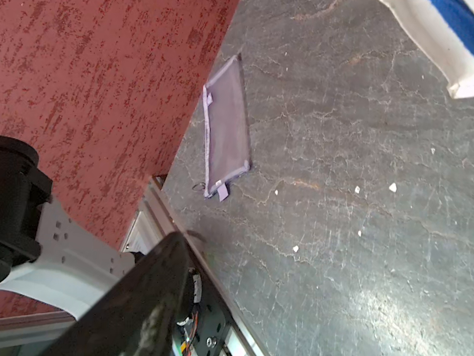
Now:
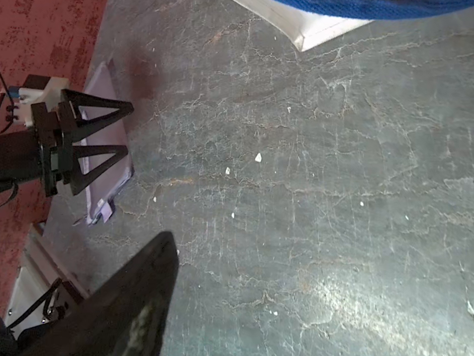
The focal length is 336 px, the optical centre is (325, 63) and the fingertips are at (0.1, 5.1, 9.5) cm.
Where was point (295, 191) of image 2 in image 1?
[433, 232]
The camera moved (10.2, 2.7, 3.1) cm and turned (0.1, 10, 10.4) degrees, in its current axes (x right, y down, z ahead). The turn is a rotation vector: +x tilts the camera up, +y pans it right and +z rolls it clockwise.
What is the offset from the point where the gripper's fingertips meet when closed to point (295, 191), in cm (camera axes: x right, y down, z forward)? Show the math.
Same point in image 1: (433, 232)
Lens distortion: small
Without the rotation = (433, 232) rotated by (-0.1, -10, -10.4) degrees = (399, 209)
Disparity in x = 399 - 295 = 104 px
Pixels from centre = 399 - 325 = 74 px
Depth = (focal length * move right - pixels from centre * move ahead) / disparity = (336 * 10.2 - 74 * 3.1) / 104 = (3427.2 - 229.4) / 104 = 3197.8 / 104 = 30.7 cm
Right of the camera ≈ -2.7 cm
Down from the camera ≈ 10.9 cm
Offset = (right, down, depth) - fingertips = (-2.7, 10.9, 30.7) - (0.1, 5.1, 9.5) = (-2.8, 5.8, 21.2) cm
Is that point where the fingertips would close? no
